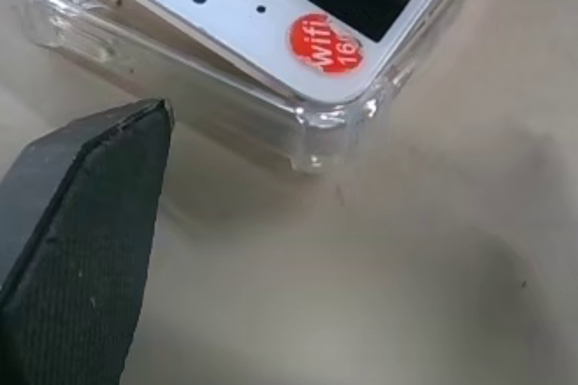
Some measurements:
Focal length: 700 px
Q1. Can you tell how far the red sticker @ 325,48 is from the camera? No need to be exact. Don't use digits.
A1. Four inches

